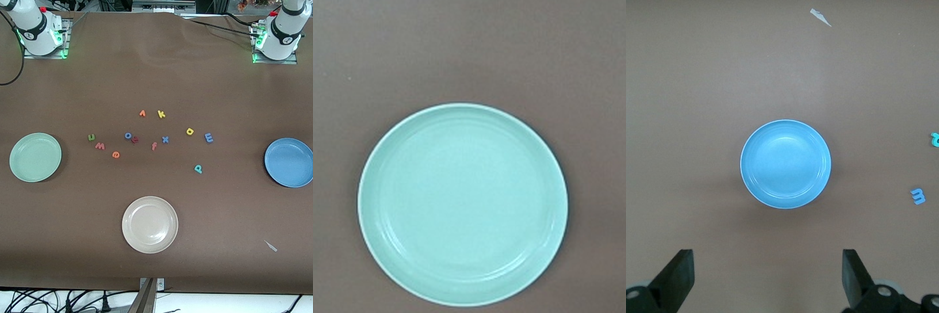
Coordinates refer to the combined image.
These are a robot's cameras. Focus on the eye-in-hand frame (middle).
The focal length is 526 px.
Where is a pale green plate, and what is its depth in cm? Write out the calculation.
Pixel: (464, 205)
Opposite edges: (358, 205), (568, 205)
Size in the image = 568 - 358 = 210 px
Physical size: about 20.0 cm
Distance from the camera = focal length * physical size / size in the image = 526 * 20.0 / 210 = 50.1 cm
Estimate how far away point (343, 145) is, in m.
0.511
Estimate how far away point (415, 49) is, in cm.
49.0
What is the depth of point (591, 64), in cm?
49.3
